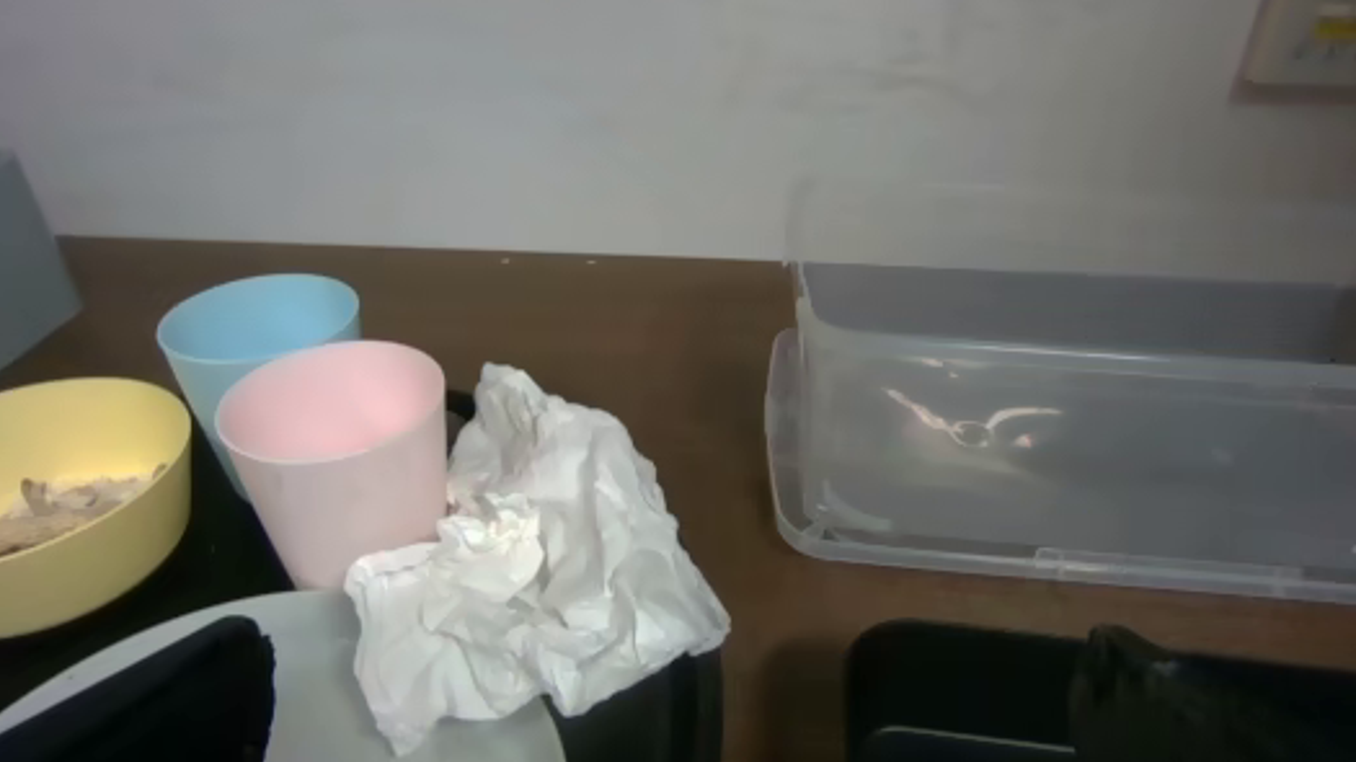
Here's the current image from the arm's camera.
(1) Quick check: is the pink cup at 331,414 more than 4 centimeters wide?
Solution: yes
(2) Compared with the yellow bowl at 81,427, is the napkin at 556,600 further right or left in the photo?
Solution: right
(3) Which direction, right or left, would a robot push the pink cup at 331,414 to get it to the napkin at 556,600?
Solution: right
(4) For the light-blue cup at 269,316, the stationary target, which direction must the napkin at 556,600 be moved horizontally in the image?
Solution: left
